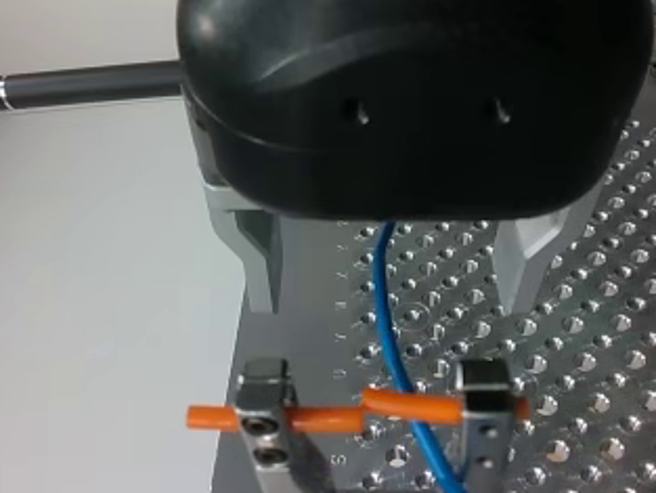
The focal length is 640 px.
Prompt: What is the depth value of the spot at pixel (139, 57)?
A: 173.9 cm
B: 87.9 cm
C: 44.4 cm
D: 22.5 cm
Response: A

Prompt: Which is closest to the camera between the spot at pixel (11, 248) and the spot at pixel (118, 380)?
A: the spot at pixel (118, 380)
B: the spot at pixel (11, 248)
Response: A

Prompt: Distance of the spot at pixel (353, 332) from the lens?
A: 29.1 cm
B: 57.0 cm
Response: A

